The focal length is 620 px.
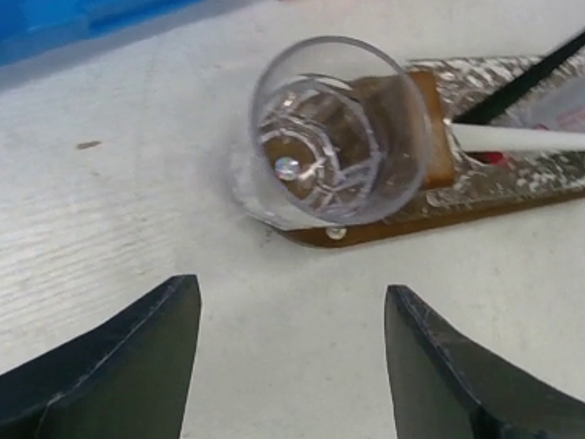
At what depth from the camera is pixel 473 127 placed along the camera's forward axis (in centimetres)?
31.5

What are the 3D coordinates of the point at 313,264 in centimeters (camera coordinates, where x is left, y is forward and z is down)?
(-1.3, 37.9, 2.7)

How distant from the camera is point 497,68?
326 millimetres

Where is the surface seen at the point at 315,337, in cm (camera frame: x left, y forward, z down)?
(-1.4, 37.3, 7.1)

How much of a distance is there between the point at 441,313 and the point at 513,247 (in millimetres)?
75

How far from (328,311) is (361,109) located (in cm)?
13.0

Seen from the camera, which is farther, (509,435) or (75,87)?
(75,87)

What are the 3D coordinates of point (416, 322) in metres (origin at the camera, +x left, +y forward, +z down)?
(-0.022, 0.112, 0.019)

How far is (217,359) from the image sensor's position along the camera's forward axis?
0.35m

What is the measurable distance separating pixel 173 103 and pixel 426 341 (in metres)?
0.29

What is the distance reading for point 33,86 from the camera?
1.120ft

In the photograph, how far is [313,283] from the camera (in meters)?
0.38

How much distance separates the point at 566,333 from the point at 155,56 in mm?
333

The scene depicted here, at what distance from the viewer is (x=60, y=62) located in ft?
1.14

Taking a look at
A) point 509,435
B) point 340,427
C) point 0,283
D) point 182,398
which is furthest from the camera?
point 340,427

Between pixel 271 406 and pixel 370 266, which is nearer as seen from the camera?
pixel 271 406

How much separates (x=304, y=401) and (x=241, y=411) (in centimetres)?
3.8

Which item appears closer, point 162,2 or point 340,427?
point 162,2

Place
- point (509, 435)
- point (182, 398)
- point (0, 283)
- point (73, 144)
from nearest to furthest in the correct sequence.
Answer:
point (509, 435)
point (182, 398)
point (0, 283)
point (73, 144)

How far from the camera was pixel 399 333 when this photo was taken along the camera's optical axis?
0.418 feet

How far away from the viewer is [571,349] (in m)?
0.43

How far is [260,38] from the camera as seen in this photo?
1.275 ft

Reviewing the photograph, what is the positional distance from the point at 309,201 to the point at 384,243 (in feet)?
0.24
